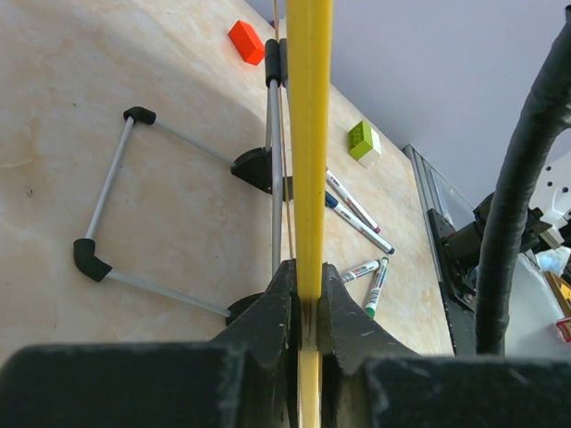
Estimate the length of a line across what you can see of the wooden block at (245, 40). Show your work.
Actual span ≈ 5.8 cm
Opposite edges: (235, 23), (259, 62)
Span in pixels = sqrt((259 - 235)^2 + (62 - 23)^2) = 46 px
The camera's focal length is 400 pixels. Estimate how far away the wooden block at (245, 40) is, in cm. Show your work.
Distance = focal length * actual span / span in pixels = 400 * 5.8 / 46 = 50.4 cm
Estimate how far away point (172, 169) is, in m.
0.313
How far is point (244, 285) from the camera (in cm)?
29.9
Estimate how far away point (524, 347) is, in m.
0.660
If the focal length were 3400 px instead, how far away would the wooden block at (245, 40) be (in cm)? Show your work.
Distance = focal length * actual span / span in pixels = 3400 * 5.8 / 46 = 428.7 cm
